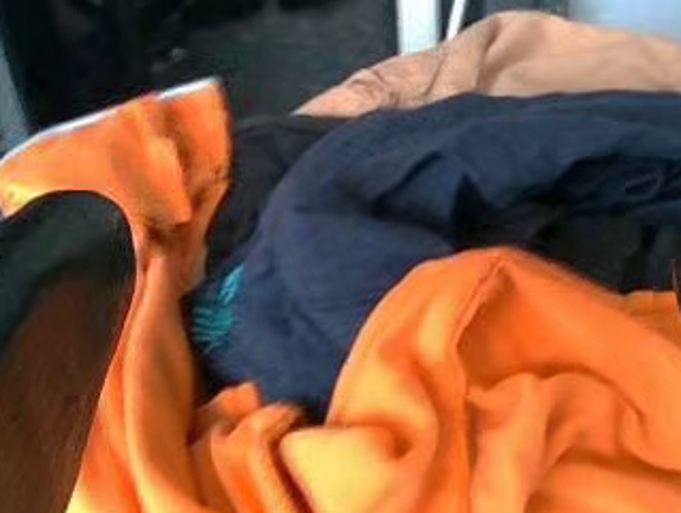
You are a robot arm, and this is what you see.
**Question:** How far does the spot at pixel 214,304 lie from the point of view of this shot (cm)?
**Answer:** 33.9 centimetres

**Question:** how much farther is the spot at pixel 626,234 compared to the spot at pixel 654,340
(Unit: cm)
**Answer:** 4.9 centimetres

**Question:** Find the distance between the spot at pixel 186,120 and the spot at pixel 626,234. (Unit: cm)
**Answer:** 22.5 centimetres

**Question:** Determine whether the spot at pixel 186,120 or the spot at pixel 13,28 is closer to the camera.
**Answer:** the spot at pixel 186,120

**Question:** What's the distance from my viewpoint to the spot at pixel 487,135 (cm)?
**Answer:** 28.5 centimetres

